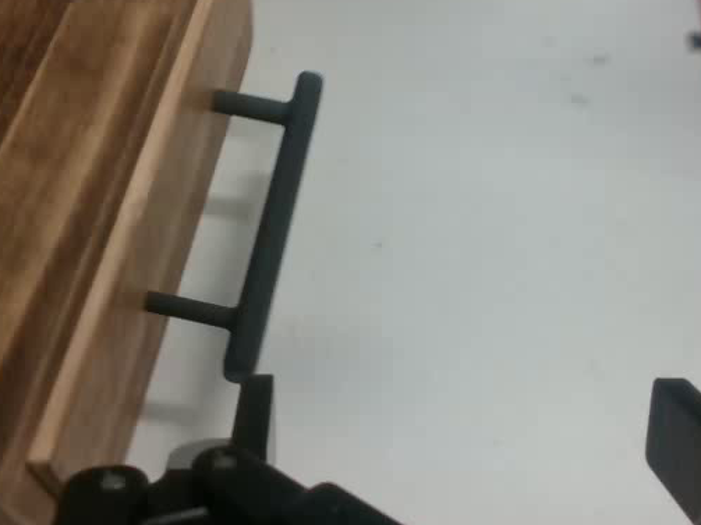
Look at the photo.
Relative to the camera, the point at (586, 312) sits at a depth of 18.6 in.
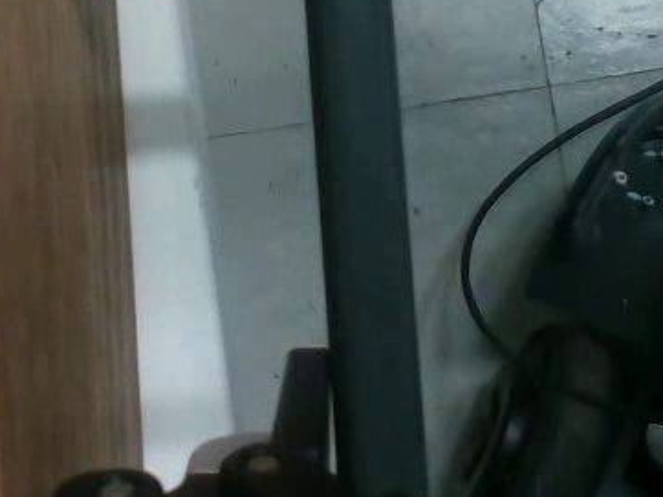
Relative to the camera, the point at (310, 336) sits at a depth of 32.4 in.
